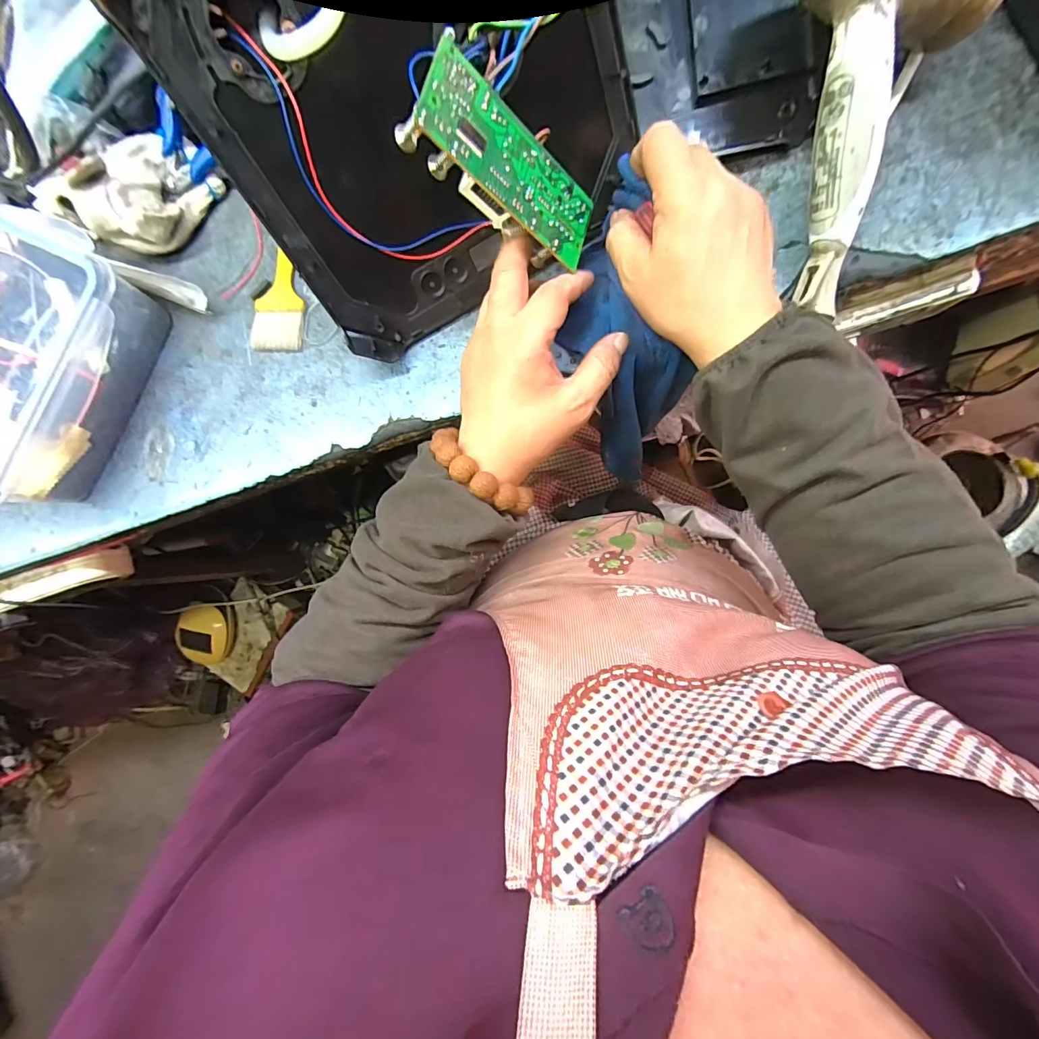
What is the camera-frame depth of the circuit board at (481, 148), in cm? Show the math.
Edges: (423, 82), (575, 269)
Real size parallel to the image plane ≈ 14.9 cm
Size in the image = √((575 - 423)² + (269 - 82)²) = 241 px
Focal length ≈ 460 px
Distance from the camera = focal length · real size / size in the image = 460 · 14.9 / 241 = 28.4 cm
